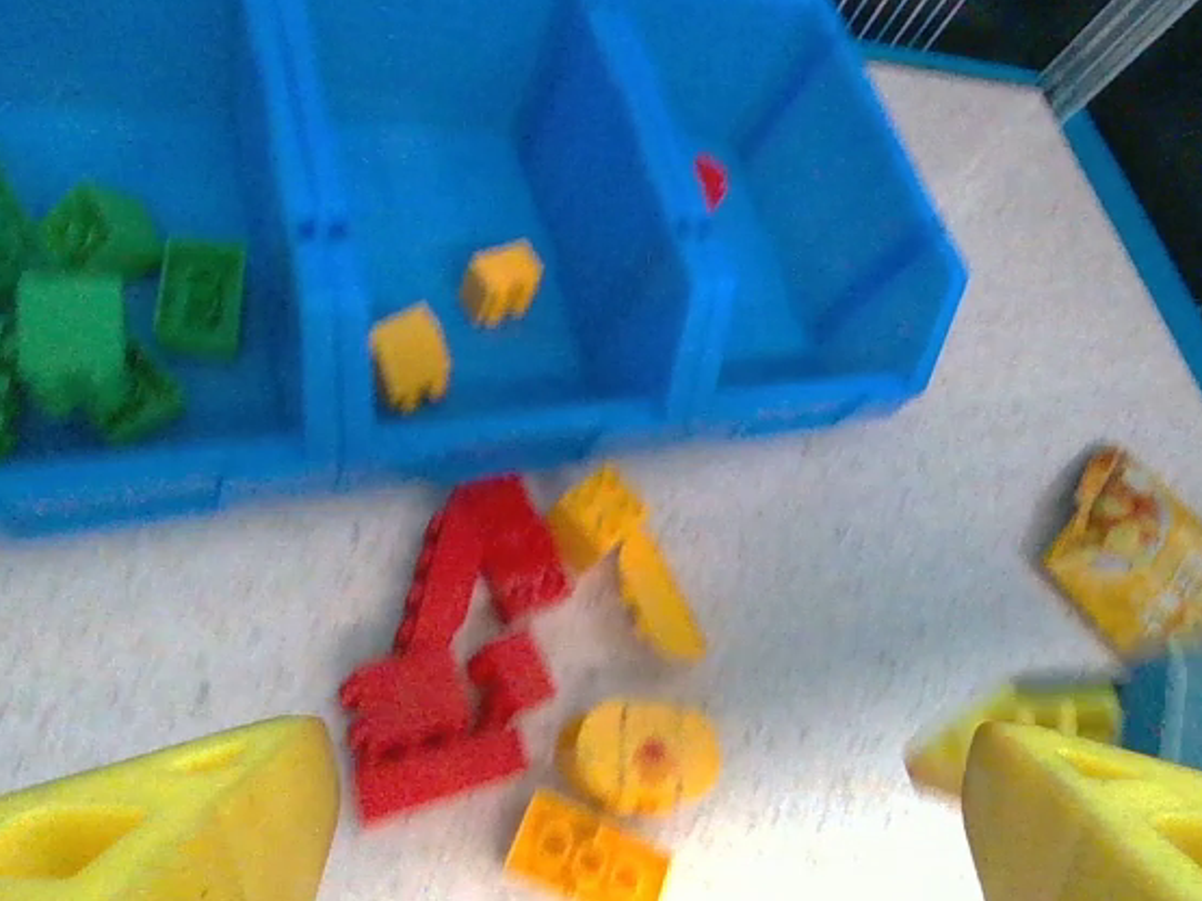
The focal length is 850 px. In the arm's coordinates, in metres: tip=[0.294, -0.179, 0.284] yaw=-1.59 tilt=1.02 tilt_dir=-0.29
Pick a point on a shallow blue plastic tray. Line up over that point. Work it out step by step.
Shallow blue plastic tray: pixel (507, 434)
Spot straight below the gripper: (359, 862)
Offset right in the picture ≈ 0.028 m
Offset up in the picture ≈ 0.162 m
Picture right, in the arm's axes = (cos(yaw), sin(yaw)) = (cos(-1.59), sin(-1.59)) = (-0.019, -1.000)
Picture up, in the arm's axes = (-sin(yaw), cos(yaw)) = (1.000, -0.019)
Move = offset right × picture right + offset up × picture up = 0.028 × (-0.019, -1.000) + 0.162 × (1.000, -0.019) = (0.161, -0.031) m
Target = tip + move = (0.294, -0.179) + (0.161, -0.031) = (0.455, -0.210) m
Distance to move = √(0.161² + (-0.031)²) = 0.164 m
Lined up before moving (within 0.02 m)? 0.164 ≥ 0.02, so no
